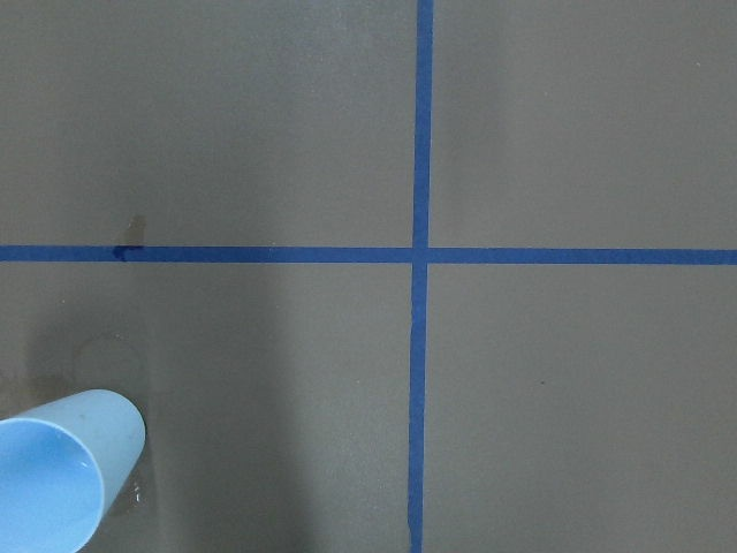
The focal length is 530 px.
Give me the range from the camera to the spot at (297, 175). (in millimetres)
approximately 334 mm
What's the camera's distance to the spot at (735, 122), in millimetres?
approximately 342 mm
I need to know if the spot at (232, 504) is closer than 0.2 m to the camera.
no
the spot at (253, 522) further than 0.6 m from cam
no
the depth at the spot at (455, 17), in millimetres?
approximately 330 mm
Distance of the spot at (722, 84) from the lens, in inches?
approximately 13.4 in
